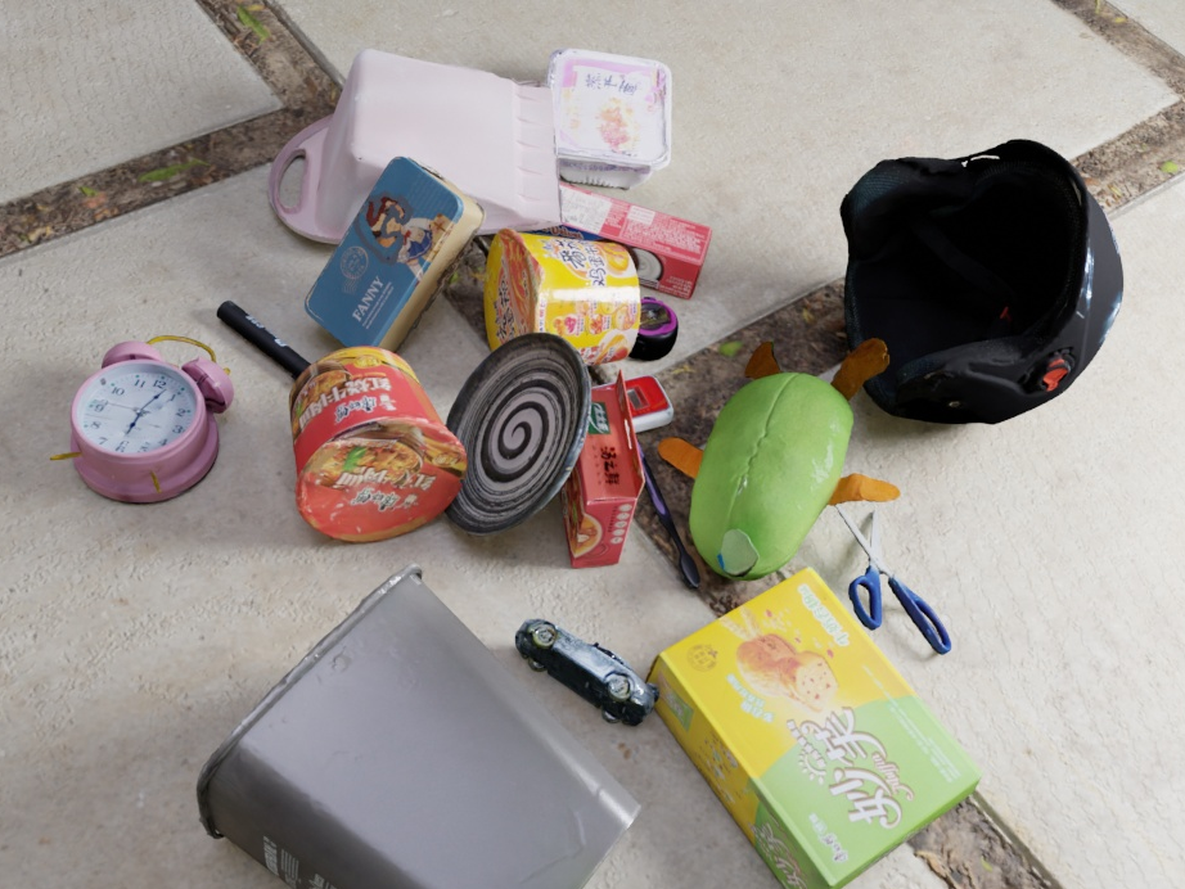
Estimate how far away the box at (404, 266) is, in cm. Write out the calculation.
Opposite edges: (445, 180), (339, 341)
Physical size: about 17.3 cm
Size in the image = sqrt((445 - 339)^2 + (341 - 180)^2) = 193 px
Focal length: about 1180 px
Distance from the camera = focal length * physical size / size in the image = 1180 * 17.3 / 193 = 105.8 cm
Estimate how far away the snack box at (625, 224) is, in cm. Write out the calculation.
Opposite edges: (560, 218), (703, 264)
Physical size: about 15.0 cm
Size in the image = sqrt((703 - 560)^2 + (264 - 218)^2) = 150 px
Distance from the camera = focal length * physical size / size in the image = 1180 * 15.0 / 150 = 118.0 cm
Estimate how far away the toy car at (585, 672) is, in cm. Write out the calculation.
Opposite edges: (521, 625), (649, 713)
Physical size: about 12.0 cm
Size in the image = sqrt((649 - 521)^2 + (713 - 625)^2) = 155 px
Distance from the camera = focal length * physical size / size in the image = 1180 * 12.0 / 155 = 91.4 cm
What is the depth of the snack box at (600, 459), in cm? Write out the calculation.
Opposite edges: (624, 382), (573, 567)
Physical size: about 15.8 cm
Size in the image = sqrt((624 - 573)^2 + (567 - 382)^2) = 192 px
Distance from the camera = focal length * physical size / size in the image = 1180 * 15.8 / 192 = 97.1 cm
